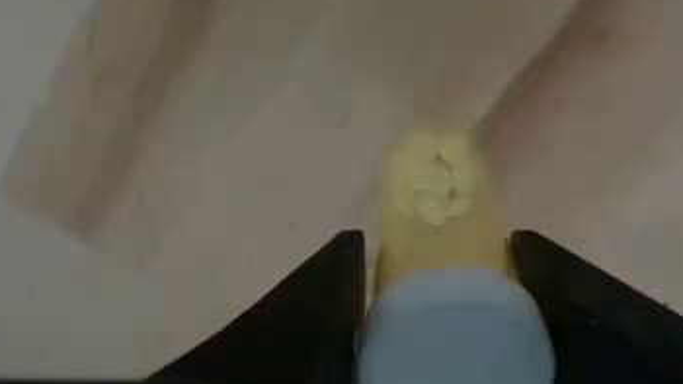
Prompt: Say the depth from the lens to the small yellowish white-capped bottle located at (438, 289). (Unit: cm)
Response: 7.7 cm.

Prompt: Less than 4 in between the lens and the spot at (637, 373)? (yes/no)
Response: yes

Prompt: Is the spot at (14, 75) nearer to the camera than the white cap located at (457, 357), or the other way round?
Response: That would be the white cap located at (457, 357).

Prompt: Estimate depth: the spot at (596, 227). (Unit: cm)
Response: I'd say 16.7 cm.

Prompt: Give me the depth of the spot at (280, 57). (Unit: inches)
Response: Around 6.0 in.

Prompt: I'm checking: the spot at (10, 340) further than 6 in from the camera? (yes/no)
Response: yes

